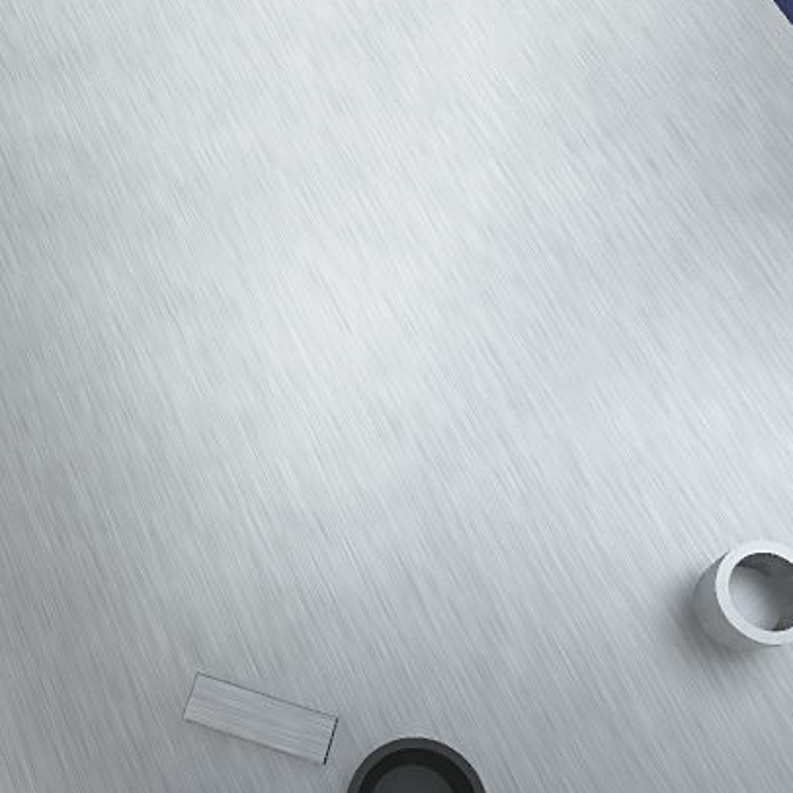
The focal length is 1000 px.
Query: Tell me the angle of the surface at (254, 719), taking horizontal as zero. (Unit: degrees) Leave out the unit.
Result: 0
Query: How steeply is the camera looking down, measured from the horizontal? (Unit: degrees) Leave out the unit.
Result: 67
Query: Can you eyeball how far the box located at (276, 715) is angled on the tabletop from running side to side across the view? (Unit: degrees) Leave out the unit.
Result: 16
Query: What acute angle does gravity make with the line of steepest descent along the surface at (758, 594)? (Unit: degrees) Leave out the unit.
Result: 90
